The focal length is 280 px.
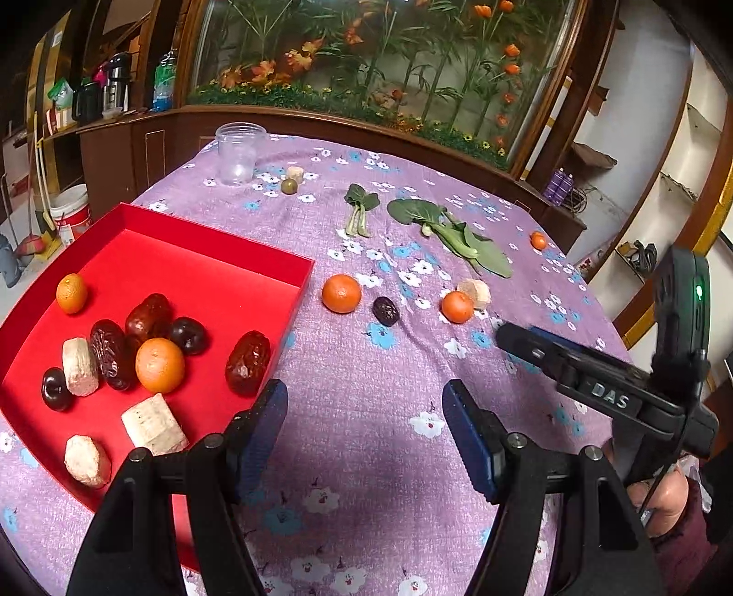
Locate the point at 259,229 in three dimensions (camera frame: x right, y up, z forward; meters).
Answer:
(-0.119, 0.088, 0.290)

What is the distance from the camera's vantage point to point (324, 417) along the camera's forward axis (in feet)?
0.58

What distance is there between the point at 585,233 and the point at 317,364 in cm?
192.6

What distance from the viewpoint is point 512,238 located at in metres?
0.52

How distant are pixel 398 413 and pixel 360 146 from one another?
127.0cm

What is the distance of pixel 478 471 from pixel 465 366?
0.592ft

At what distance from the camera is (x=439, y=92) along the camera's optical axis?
1050mm

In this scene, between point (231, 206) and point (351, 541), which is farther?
point (231, 206)

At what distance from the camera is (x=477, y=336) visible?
276 mm

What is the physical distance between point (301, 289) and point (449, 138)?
4.599 feet

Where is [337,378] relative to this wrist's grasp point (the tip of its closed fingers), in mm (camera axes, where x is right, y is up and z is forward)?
(-20, -16, 70)

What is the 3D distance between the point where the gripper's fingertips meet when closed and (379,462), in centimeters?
7.4

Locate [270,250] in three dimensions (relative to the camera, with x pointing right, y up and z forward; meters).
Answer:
(-0.082, 0.050, 0.228)

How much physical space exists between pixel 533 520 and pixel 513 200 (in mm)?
1693

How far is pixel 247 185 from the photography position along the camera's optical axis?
0.36 m

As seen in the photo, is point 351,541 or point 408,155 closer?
point 351,541

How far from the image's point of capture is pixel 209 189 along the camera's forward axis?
33.0cm

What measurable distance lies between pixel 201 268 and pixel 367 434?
7.87 inches

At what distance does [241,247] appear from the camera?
22.7cm

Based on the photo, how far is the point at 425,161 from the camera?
4.025ft

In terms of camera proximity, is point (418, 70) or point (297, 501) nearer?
point (297, 501)

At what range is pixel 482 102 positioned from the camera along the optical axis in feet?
3.53

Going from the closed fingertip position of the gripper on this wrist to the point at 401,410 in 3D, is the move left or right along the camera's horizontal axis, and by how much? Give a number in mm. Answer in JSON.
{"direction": "right", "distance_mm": 26}

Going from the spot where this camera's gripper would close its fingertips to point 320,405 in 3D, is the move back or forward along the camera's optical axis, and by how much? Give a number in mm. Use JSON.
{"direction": "forward", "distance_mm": 52}

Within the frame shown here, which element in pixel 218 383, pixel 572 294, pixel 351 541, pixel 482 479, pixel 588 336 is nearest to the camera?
pixel 482 479

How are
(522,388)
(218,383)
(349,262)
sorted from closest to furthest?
1. (218,383)
2. (522,388)
3. (349,262)

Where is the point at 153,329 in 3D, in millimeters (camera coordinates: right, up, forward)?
(-142, -14, 150)
